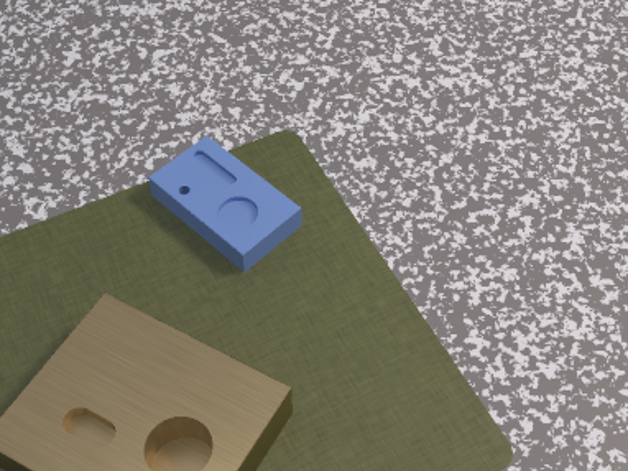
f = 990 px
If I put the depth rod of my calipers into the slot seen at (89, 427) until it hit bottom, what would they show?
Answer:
Roughly 9 millimetres
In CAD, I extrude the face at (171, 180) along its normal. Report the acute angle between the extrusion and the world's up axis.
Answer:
Roughly 1°
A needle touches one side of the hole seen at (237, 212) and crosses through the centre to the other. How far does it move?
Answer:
Roughly 26 millimetres
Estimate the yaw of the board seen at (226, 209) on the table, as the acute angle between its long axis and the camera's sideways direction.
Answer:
Roughly 44°
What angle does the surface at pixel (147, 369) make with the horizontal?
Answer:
Roughly 0°
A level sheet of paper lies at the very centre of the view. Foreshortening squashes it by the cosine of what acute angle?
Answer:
Roughly 36°
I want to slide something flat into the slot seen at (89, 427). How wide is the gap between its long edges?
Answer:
Roughly 16 millimetres
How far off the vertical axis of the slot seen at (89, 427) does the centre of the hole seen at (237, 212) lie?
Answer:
Roughly 169 millimetres
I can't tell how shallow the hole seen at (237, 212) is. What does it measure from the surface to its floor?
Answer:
Roughly 4 millimetres
